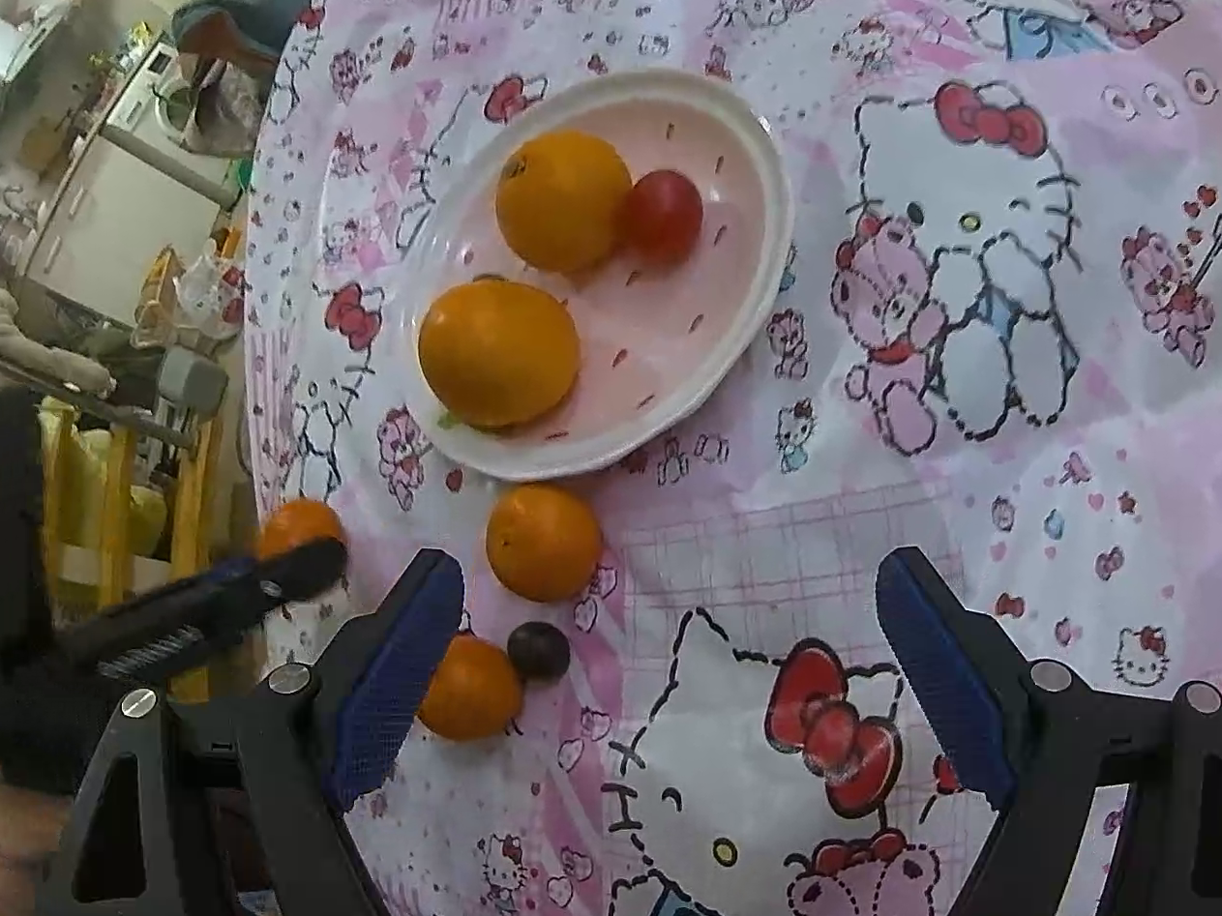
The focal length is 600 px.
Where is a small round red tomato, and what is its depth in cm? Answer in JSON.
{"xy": [657, 225], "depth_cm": 22.8}
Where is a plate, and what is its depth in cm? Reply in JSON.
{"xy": [663, 339], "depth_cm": 23.4}
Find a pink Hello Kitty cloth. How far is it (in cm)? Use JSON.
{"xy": [1098, 51], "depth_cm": 16.7}
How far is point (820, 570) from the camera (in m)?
0.171
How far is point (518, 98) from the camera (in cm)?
32.1
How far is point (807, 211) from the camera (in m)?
0.213
